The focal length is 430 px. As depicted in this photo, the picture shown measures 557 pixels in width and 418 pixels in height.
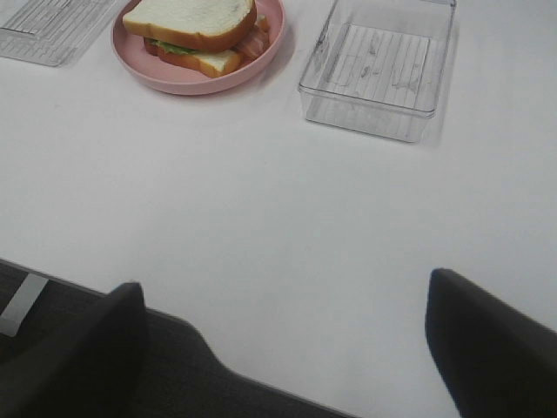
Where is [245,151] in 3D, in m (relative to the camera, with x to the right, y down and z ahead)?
(-0.033, -0.041, 0.443)

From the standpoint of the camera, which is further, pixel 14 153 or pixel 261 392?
pixel 14 153

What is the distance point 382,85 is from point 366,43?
0.073 metres

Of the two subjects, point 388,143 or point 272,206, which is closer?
point 272,206

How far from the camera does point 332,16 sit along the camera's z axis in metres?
0.530

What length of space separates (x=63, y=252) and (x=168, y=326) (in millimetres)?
119

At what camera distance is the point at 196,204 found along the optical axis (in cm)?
41.0

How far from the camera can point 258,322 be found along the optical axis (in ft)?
1.134

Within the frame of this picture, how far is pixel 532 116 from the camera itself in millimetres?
456

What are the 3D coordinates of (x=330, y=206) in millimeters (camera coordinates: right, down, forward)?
(48, 13, 403)

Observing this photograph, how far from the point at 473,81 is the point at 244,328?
36.5 cm

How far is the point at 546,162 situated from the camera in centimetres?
42.3

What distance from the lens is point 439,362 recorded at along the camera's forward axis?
0.372 ft

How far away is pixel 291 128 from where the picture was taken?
45.9 centimetres

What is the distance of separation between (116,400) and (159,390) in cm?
27.7

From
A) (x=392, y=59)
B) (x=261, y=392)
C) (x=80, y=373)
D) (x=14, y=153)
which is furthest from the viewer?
(x=392, y=59)

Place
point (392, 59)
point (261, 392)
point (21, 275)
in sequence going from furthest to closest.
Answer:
point (392, 59), point (21, 275), point (261, 392)

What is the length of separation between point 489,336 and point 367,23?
0.520m

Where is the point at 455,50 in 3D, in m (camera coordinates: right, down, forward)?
(0.208, -0.166, 0.516)

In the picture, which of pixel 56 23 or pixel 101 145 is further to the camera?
pixel 56 23

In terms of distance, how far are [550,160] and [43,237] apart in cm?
48.0

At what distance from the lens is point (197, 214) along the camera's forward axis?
403 millimetres

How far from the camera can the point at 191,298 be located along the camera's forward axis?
1.177 ft
